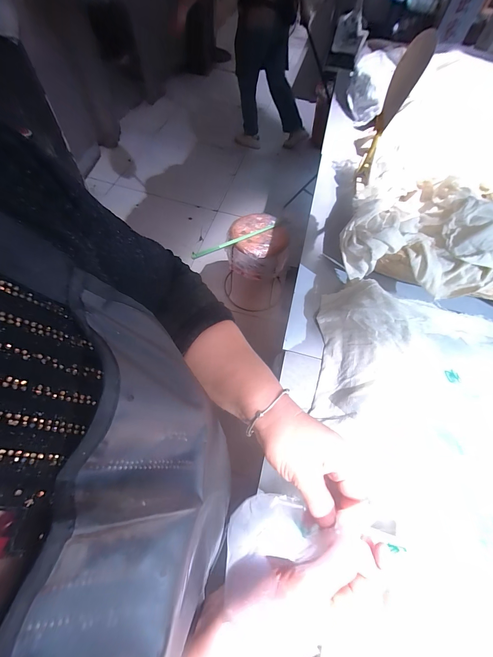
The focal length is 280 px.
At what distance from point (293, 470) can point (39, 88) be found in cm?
175.0

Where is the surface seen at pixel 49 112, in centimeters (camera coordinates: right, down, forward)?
(-87.2, -95.9, 124.2)

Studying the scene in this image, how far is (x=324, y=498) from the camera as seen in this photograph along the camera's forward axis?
0.261m

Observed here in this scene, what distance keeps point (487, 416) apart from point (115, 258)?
0.595 m

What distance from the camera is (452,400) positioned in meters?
0.472

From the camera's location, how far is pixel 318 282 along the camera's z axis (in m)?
0.740

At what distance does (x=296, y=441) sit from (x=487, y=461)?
38.0 centimetres

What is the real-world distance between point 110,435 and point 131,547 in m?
0.063

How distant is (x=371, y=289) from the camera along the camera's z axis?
2.006ft

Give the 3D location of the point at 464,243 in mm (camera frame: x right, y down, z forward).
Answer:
(441, -173, 567)

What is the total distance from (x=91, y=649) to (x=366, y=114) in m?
1.432

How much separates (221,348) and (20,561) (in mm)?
212

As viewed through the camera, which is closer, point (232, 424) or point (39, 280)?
point (39, 280)

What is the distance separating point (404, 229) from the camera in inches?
24.71

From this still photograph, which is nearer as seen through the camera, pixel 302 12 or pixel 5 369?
pixel 5 369

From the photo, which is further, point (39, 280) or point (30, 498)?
point (39, 280)

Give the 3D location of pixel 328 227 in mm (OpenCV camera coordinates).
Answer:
(357, -439, 1217)

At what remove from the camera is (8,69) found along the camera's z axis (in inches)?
44.96

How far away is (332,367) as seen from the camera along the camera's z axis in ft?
1.954

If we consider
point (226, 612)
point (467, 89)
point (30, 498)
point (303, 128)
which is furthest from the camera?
point (303, 128)

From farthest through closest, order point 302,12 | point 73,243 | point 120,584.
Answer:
1. point 302,12
2. point 73,243
3. point 120,584

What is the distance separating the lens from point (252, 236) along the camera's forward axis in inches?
55.33

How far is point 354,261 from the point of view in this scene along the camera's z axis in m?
0.631
